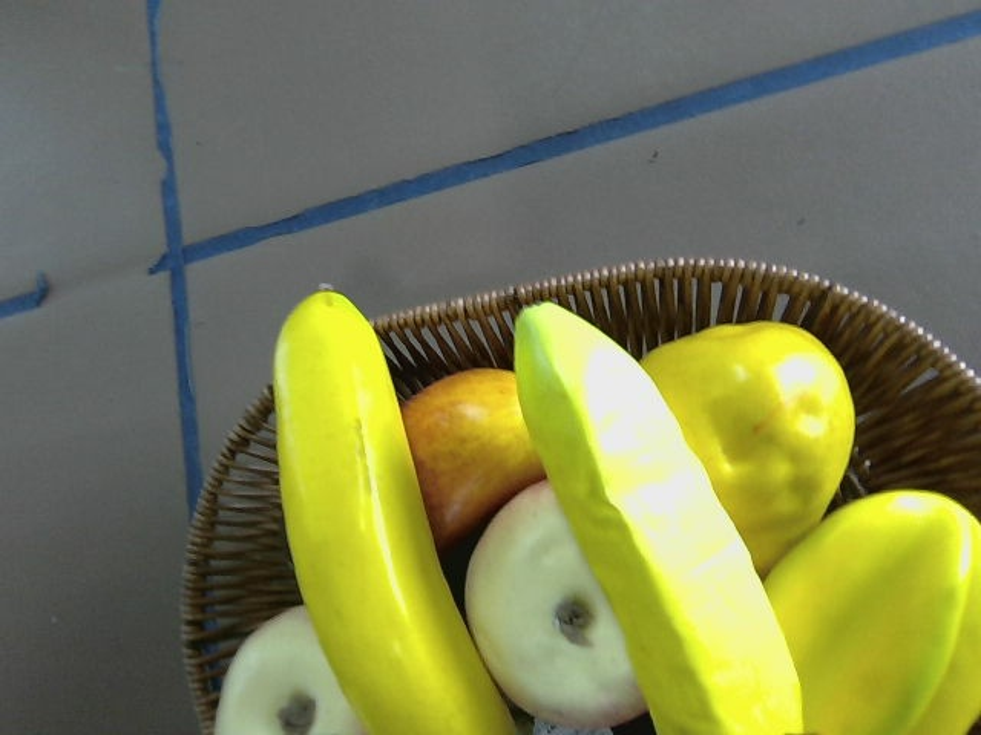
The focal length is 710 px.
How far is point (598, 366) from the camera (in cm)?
15.9
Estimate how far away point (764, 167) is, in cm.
27.1
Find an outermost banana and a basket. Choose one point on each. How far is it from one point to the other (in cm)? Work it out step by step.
Outermost banana: at (403, 657), depth ≈ 16.4 cm
Basket: at (917, 397), depth ≈ 22.2 cm
Offset across the image ≈ 16.4 cm
Depth offset = 22.2 − 16.4 = 5.8 cm
Total distance = √(offset across the image² + depth offset²) = √(16.4² + 5.8²) = 17.4 cm
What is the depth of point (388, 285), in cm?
30.7
